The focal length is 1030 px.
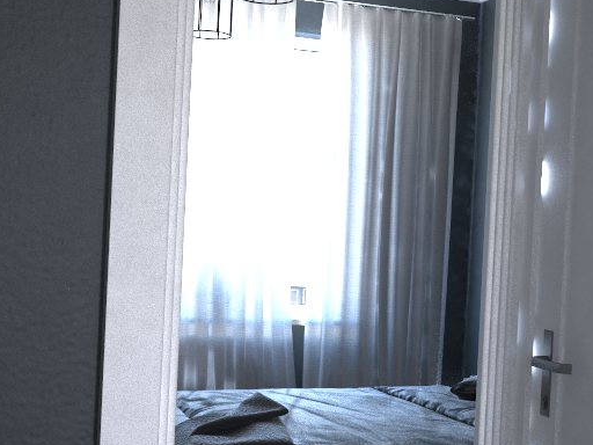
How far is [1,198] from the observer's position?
4.45 feet

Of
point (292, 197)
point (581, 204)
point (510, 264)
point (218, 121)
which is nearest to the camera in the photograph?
point (581, 204)

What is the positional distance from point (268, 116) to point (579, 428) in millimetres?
4092

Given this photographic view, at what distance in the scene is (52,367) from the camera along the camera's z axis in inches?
54.2

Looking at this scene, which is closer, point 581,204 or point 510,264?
point 581,204

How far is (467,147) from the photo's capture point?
6.81 meters

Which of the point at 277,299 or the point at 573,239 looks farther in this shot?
the point at 277,299

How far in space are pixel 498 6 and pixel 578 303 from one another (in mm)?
795

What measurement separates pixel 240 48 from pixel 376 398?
239 centimetres

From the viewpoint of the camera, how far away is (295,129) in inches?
263

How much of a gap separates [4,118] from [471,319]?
565 cm

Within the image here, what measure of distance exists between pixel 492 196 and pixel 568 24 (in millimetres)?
461

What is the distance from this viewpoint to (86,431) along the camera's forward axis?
1390 millimetres

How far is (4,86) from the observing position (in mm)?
1356

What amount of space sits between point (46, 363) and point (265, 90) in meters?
4.92

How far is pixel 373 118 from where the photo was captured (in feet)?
20.8

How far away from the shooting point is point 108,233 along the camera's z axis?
1.37 m

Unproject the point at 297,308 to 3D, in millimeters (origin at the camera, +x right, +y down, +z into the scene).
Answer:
(5, 560, 6656)

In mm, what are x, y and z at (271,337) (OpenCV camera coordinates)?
(-147, 688, 6128)

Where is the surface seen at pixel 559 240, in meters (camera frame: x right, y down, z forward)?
(0.63, 0.04, 2.45)

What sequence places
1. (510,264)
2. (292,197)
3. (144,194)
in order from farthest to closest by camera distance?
(292,197) > (510,264) > (144,194)

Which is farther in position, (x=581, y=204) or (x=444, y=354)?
(x=444, y=354)

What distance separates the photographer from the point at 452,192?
22.2 feet
